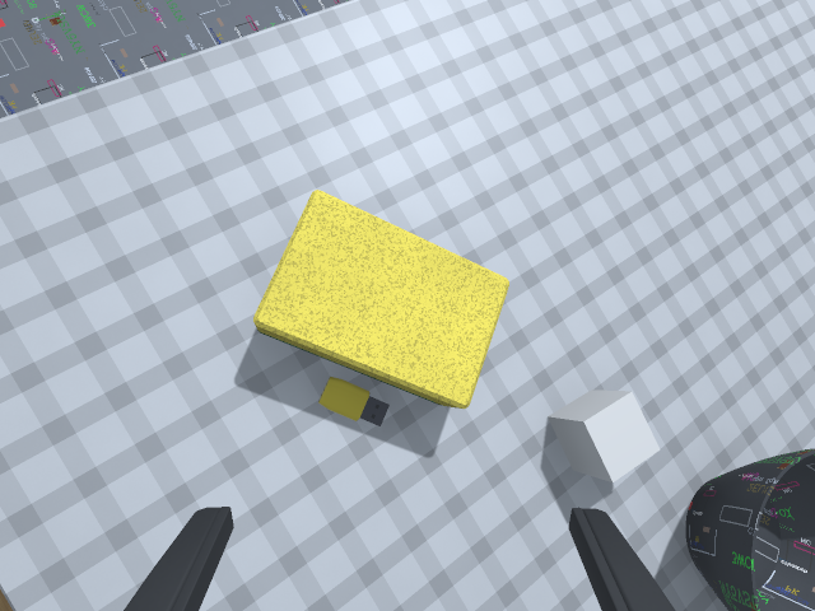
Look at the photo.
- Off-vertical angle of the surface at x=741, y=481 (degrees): 22
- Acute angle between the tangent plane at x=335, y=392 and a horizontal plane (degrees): 3
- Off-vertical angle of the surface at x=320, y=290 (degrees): 90
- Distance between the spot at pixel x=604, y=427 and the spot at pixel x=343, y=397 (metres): 0.135
